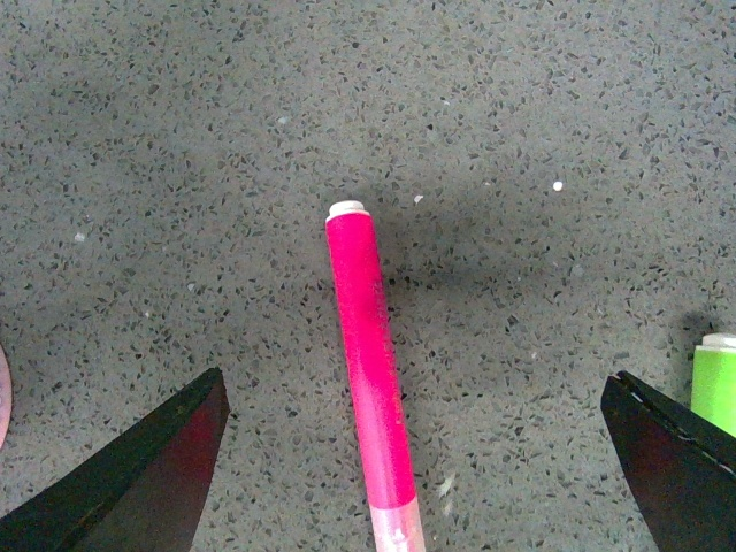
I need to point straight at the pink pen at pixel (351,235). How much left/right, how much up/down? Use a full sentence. For a straight-on approach to the pink pen at pixel (351,235), shift the end effector 13 mm left and 10 mm up.
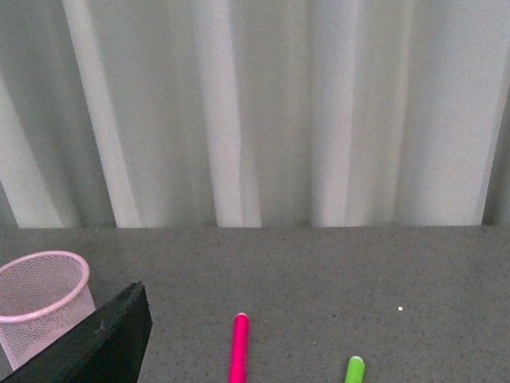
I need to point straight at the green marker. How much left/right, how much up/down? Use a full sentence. For a straight-on approach to the green marker, shift the end effector 47 mm right and 276 mm down.
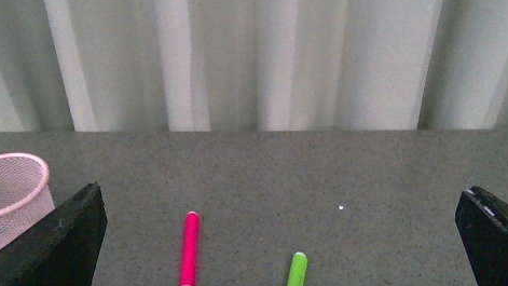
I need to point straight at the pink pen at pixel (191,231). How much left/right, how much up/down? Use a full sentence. For a straight-on approach to the pink pen, shift the end effector 59 mm left and 276 mm down.
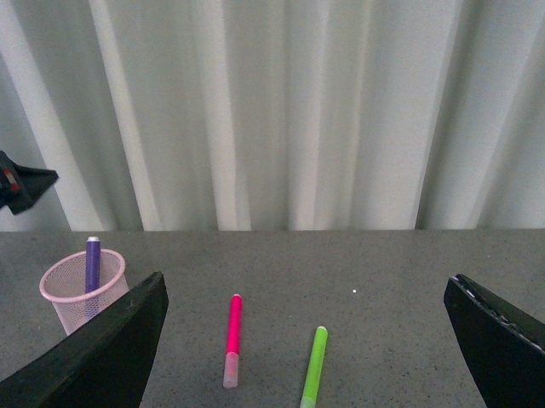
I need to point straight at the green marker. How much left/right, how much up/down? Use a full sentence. For a straight-on approach to the green marker, shift the end effector 50 mm right and 275 mm down.
